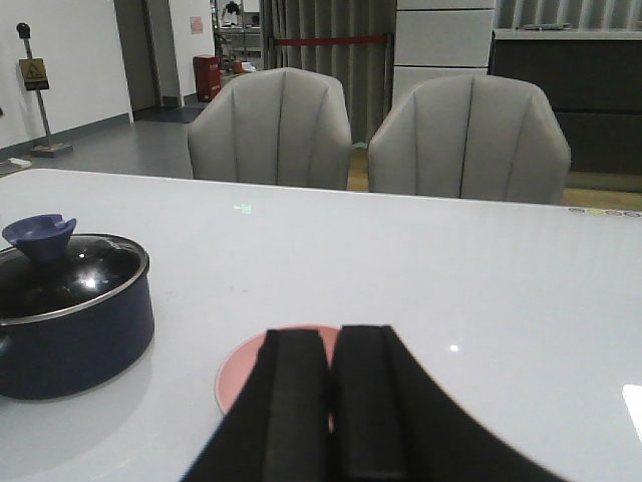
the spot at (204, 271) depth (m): 0.668
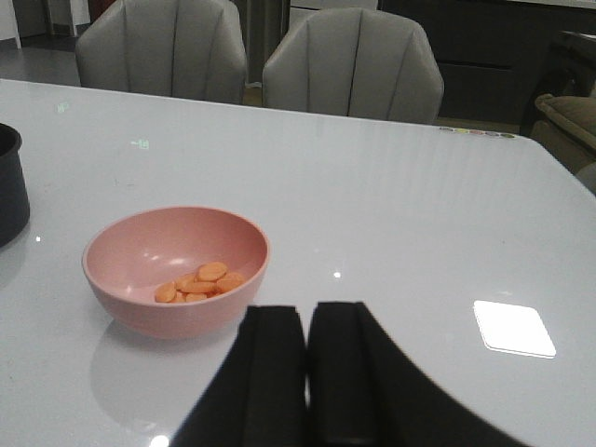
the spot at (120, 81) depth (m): 1.345
